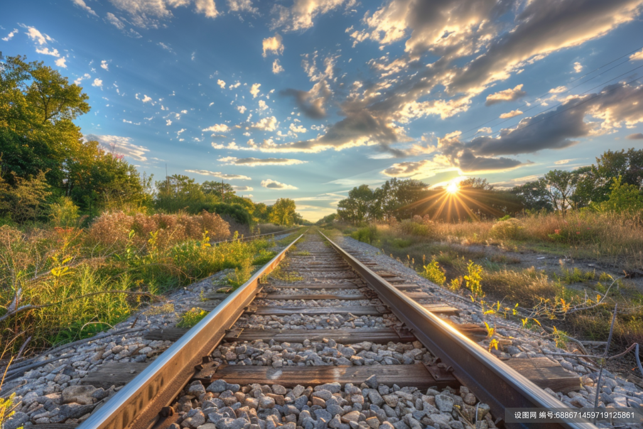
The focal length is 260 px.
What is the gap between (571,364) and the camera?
1848mm

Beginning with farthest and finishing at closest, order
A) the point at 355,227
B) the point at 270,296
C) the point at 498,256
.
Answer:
the point at 355,227 > the point at 498,256 > the point at 270,296

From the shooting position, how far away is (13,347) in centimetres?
210

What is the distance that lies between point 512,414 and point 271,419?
1.21 meters

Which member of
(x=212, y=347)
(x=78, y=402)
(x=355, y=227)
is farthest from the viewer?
(x=355, y=227)

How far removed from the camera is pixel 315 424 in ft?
4.23

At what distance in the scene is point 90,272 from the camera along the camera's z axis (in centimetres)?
373

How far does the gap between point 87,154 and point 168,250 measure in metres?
22.4

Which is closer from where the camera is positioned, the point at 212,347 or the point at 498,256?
the point at 212,347

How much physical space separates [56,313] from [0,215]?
51.0 feet

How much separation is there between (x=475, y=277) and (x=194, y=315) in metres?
3.66

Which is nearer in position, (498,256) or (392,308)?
(392,308)

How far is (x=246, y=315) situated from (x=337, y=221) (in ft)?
209

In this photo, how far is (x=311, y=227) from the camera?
5100 cm

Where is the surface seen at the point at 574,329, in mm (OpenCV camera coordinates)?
(2884, 1311, 2939)

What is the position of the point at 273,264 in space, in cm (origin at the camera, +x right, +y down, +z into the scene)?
(-101, 106, 544)

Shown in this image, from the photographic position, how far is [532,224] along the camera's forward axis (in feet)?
32.8

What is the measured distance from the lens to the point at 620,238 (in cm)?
648

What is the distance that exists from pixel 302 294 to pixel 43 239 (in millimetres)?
4798

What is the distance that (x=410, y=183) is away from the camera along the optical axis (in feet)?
156

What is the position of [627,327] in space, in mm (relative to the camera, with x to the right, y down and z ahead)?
(3022, 1116, 2543)

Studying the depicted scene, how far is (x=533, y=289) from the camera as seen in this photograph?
4.08 meters

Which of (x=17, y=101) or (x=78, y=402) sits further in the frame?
(x=17, y=101)
